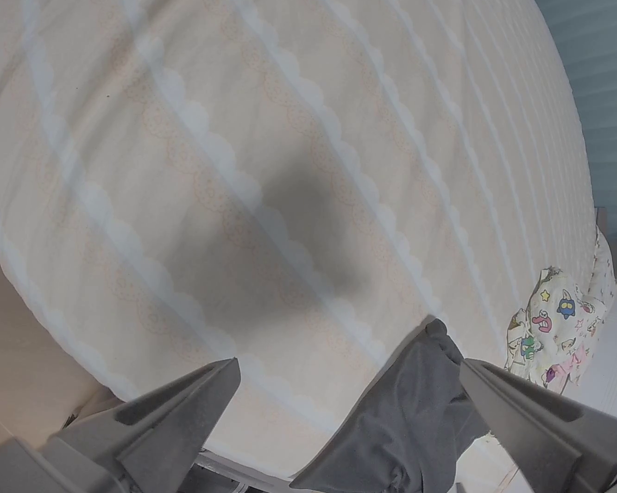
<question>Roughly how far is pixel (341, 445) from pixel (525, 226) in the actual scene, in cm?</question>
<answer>Straight line: 41.9 cm.</answer>
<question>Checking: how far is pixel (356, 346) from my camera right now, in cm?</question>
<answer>Depth: 19.1 cm.</answer>
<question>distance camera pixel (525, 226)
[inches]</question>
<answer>Roughly 11.9 in.</answer>
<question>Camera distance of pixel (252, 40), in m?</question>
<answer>Approximately 0.136 m.</answer>
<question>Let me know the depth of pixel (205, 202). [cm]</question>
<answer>It's about 14.0 cm away.</answer>
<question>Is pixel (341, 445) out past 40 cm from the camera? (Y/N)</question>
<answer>N.</answer>
